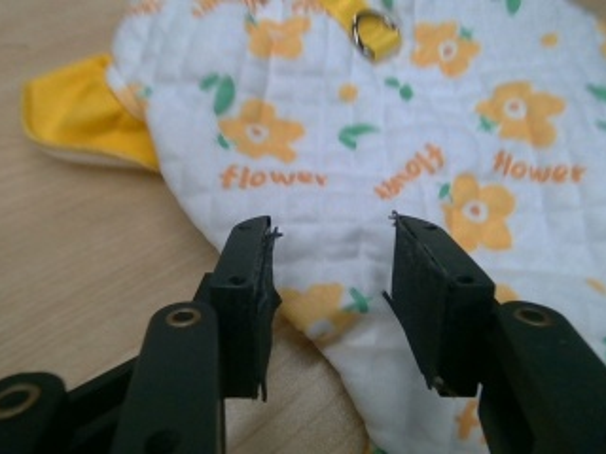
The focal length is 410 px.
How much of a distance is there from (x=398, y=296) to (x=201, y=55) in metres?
0.112

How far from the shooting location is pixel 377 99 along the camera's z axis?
0.155 meters

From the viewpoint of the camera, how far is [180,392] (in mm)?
53

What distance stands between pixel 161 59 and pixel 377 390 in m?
0.135

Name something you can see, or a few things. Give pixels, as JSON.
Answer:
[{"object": "metal ring", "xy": [375, 33]}]

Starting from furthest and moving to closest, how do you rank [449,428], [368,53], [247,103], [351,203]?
[368,53] → [247,103] → [351,203] → [449,428]

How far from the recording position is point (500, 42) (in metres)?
0.176

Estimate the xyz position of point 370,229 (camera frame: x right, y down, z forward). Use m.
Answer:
(0.018, 0.001, 0.114)

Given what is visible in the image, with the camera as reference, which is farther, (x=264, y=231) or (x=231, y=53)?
(x=231, y=53)

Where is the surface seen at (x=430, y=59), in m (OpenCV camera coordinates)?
(0.054, -0.071, 0.175)

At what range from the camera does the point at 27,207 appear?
14.2 centimetres

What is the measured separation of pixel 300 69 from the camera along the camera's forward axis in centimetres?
15.6

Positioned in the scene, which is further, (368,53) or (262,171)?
(368,53)

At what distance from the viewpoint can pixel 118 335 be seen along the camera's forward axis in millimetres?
121

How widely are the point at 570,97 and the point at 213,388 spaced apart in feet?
0.551

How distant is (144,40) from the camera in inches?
6.17

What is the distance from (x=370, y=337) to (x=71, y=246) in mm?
101

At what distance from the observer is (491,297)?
71 mm
